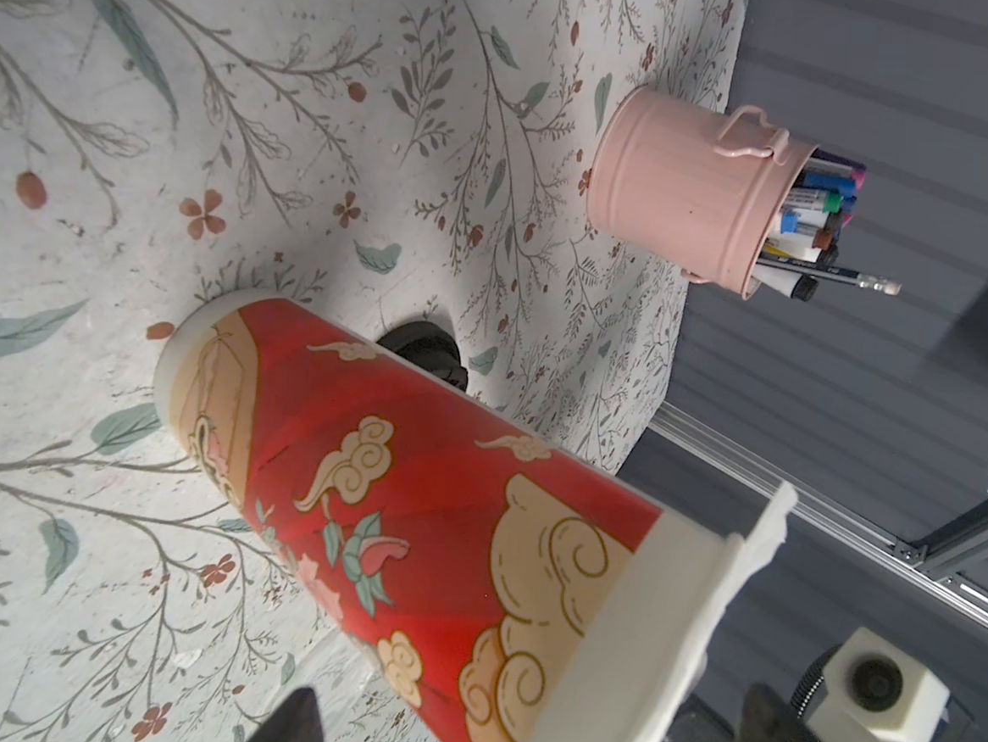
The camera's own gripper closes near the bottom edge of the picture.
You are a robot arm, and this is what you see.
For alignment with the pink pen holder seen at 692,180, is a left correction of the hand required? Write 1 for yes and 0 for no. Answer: 0
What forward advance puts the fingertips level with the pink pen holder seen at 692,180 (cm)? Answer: Around 28.8 centimetres to go.
